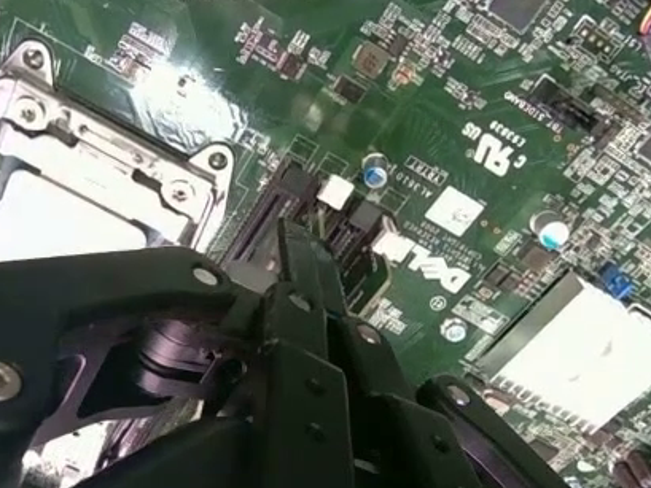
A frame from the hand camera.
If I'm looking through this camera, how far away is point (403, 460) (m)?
0.093 metres.
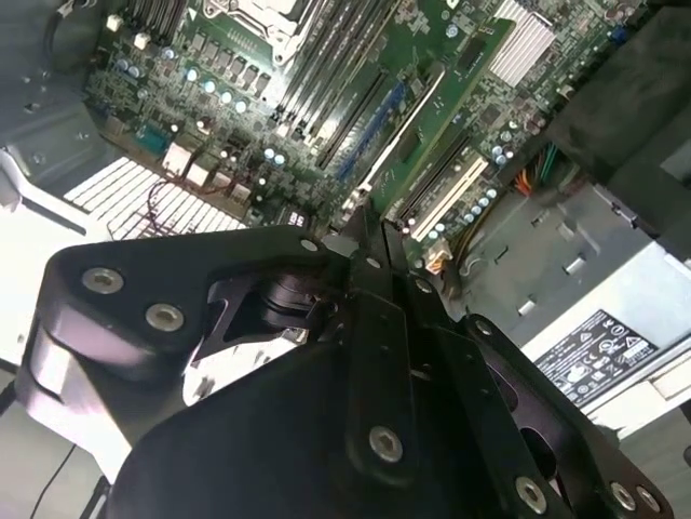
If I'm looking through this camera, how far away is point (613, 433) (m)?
0.532 metres.
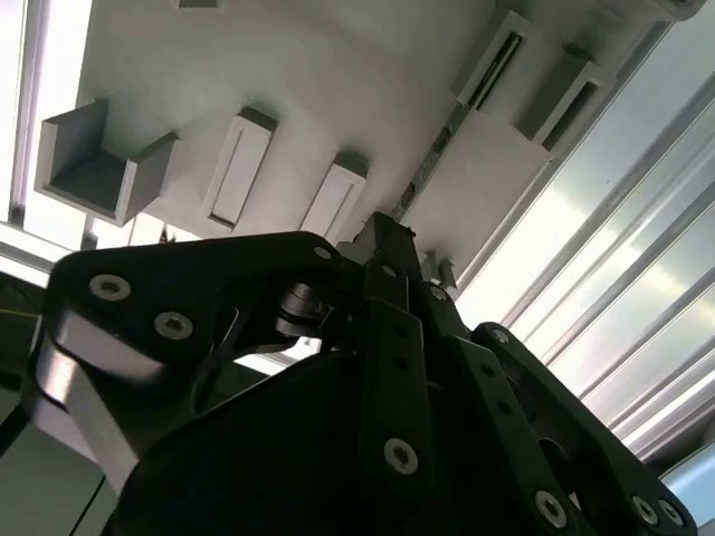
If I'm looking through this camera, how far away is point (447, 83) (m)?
0.192 metres.
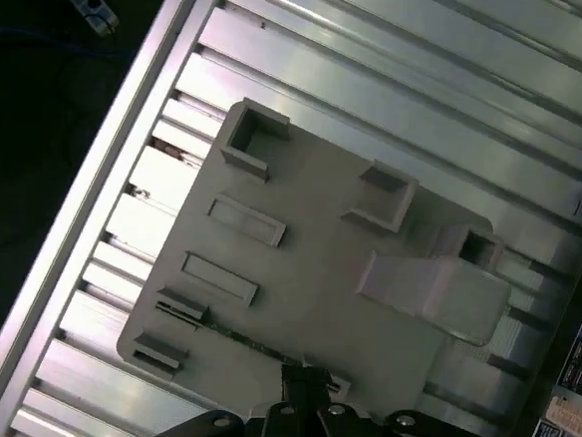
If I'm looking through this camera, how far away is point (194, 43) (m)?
0.304 metres.
